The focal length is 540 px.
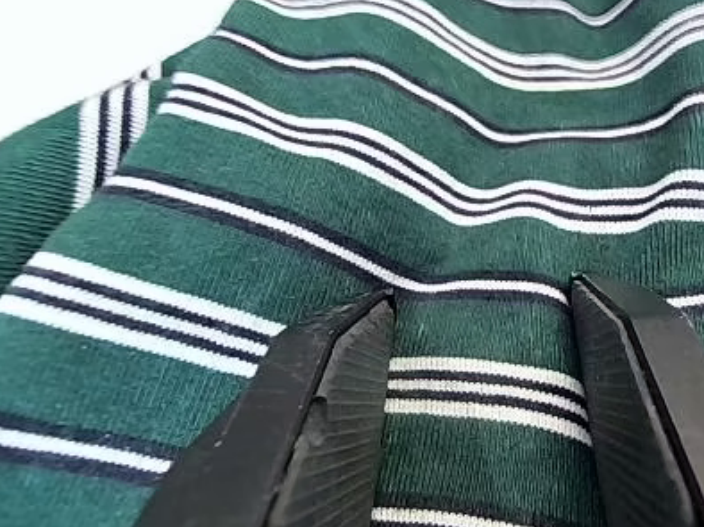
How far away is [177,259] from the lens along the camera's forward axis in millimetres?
101

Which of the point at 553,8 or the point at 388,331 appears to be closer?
the point at 388,331

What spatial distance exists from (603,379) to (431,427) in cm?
3.0

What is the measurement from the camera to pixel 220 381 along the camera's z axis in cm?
9.3

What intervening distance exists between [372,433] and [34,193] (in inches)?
3.51

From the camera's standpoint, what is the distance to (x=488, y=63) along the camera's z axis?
0.453 feet

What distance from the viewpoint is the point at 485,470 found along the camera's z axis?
8.3cm

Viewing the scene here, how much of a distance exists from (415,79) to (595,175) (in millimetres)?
45

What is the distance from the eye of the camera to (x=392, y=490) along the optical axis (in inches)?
3.35

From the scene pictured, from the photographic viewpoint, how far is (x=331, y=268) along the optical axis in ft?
0.340

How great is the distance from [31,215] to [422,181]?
0.080 metres

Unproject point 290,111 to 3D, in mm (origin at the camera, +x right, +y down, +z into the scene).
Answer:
(-13, -32, 120)

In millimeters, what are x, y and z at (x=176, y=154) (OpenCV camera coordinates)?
(-32, -20, 107)

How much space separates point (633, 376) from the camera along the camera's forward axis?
2.43 inches

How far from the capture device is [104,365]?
0.093 metres

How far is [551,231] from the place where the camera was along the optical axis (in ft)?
0.347

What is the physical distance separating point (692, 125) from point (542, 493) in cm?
7.8

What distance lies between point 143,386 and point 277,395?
3.4 centimetres

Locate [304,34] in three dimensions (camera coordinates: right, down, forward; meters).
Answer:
(-0.010, -0.051, 0.125)

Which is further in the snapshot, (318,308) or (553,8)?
(553,8)
